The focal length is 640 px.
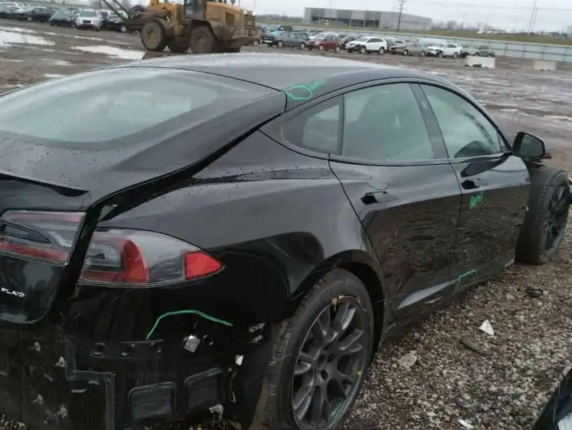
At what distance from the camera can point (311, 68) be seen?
3071 mm

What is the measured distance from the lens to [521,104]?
64.8ft

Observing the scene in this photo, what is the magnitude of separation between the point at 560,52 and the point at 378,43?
2066 centimetres

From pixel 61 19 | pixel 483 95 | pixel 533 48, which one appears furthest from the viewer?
pixel 533 48

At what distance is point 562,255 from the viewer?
5.47 metres

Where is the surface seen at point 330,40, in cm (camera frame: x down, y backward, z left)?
(-1332, -5003, -340)

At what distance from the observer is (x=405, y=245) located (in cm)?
303

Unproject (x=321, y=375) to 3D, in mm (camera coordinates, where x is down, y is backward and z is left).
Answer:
(662, -2608, -146)

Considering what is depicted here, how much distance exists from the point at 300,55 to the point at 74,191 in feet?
6.32

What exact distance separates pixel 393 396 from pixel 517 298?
69.3 inches

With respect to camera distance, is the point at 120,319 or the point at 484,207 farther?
the point at 484,207

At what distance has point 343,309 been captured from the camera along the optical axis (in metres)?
2.63

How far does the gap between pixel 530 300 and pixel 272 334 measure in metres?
2.82

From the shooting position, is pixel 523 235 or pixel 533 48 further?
pixel 533 48

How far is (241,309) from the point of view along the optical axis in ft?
7.05

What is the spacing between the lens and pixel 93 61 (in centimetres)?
2230

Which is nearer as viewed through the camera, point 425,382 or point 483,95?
point 425,382

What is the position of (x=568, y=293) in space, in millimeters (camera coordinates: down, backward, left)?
(564, -4657, -2025)

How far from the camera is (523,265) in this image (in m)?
5.12

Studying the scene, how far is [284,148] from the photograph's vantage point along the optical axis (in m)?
2.53

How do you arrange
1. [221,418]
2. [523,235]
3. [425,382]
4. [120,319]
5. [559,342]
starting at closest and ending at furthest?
1. [120,319]
2. [221,418]
3. [425,382]
4. [559,342]
5. [523,235]

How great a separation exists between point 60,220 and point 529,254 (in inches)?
159

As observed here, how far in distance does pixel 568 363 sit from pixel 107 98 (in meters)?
2.86
